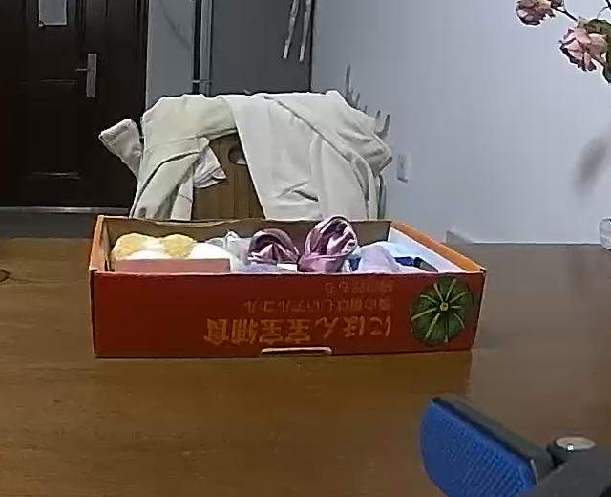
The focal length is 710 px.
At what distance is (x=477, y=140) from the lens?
6.002ft

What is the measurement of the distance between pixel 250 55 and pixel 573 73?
218.4cm

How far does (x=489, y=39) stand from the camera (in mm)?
1735

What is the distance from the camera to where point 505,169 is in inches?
66.43

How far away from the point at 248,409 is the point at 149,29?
4.752 m

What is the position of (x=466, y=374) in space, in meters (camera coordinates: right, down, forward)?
(0.131, 0.100, 0.560)

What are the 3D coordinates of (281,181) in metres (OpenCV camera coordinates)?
(-0.050, -0.140, 1.481)

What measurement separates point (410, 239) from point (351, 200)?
29.32 inches

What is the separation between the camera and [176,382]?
50.7 centimetres

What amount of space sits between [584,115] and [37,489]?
51.20 inches

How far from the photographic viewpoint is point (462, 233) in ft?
6.288

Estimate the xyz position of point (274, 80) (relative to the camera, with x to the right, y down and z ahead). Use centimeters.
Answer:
(-14.1, -80.8, 338.9)

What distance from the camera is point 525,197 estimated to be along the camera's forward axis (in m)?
1.598

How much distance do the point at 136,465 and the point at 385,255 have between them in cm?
31.1

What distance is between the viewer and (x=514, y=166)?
64.61 inches

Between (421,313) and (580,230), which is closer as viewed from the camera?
(421,313)

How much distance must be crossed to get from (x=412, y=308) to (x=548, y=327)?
0.185 metres

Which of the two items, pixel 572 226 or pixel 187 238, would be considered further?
pixel 572 226

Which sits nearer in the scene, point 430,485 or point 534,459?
point 534,459

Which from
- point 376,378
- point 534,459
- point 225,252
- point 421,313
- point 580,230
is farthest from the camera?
point 580,230

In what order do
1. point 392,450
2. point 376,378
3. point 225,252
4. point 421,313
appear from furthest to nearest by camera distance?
1. point 225,252
2. point 421,313
3. point 376,378
4. point 392,450

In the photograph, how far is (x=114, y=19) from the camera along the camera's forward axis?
186.18 inches

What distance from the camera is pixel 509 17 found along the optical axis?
162.8 cm
